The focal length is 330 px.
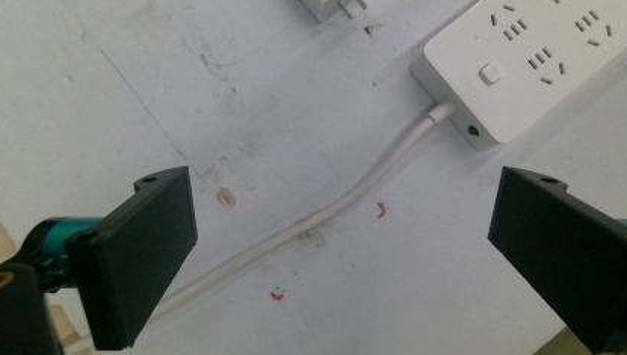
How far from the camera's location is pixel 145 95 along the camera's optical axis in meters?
0.243

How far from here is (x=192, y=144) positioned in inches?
9.45

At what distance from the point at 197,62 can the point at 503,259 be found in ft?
0.875

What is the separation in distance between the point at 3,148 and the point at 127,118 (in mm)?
93

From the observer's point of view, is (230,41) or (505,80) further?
(230,41)

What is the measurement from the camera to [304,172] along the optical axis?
0.782 ft

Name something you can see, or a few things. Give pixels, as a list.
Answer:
- cord [325,215]

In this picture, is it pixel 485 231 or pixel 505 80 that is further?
pixel 485 231

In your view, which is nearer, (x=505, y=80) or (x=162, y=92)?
(x=505, y=80)

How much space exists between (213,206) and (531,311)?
0.783 feet

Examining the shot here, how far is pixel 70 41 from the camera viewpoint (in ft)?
0.808

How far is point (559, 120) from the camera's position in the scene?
24.2cm

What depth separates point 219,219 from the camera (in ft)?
0.773

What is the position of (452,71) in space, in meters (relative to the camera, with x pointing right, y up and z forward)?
(0.092, 0.070, 0.215)

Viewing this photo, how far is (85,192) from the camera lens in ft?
0.777

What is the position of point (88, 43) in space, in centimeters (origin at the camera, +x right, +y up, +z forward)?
(-17.1, 10.2, 24.6)

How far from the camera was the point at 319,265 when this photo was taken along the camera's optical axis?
23.3 cm

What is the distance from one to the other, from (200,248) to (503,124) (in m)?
0.223
